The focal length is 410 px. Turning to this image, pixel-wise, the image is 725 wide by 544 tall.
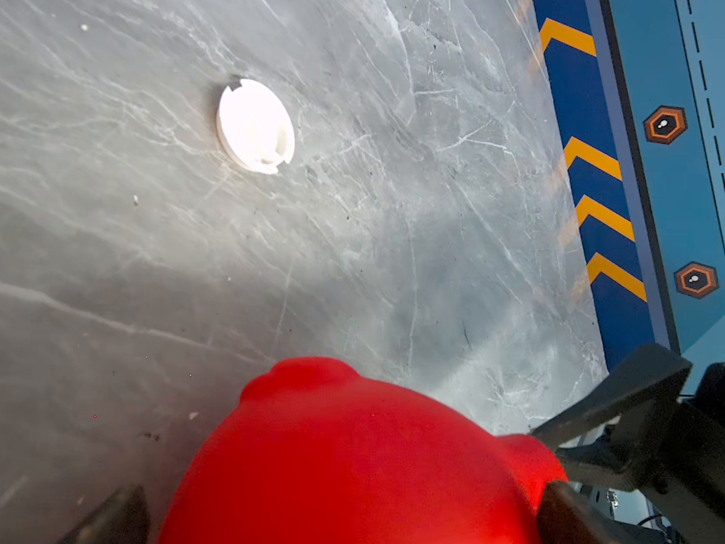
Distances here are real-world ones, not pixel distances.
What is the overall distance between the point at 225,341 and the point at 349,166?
0.111 metres

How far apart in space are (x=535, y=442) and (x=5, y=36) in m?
0.191

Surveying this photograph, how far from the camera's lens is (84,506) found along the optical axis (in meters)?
0.109

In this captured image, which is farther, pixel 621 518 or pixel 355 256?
pixel 621 518

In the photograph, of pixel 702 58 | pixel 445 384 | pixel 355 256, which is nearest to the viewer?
pixel 355 256

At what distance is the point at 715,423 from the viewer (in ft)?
0.585

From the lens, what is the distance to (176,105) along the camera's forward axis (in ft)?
0.482

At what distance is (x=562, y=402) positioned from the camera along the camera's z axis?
421 mm

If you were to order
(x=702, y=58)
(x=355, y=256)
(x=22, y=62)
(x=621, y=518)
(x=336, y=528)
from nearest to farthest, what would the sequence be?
(x=336, y=528) < (x=22, y=62) < (x=355, y=256) < (x=621, y=518) < (x=702, y=58)

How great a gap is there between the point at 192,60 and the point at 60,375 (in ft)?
0.375

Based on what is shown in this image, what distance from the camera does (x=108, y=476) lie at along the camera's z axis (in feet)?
0.375

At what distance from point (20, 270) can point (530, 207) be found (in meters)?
0.422

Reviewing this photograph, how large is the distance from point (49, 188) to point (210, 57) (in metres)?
0.080

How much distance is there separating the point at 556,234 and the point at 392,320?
33.7 cm

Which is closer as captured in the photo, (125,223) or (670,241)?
(125,223)

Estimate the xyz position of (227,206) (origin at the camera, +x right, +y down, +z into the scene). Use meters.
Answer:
(-0.054, -0.024, 0.157)

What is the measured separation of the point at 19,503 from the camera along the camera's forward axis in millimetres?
99

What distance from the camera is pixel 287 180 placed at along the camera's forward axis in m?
0.182

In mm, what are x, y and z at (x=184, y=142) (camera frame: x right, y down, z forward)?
(-66, -44, 147)

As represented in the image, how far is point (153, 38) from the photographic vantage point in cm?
14.3

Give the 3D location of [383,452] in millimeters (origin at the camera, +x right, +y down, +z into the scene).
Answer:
(4, 35, 85)

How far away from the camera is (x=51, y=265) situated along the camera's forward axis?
0.111 m

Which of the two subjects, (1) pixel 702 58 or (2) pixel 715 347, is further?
(2) pixel 715 347
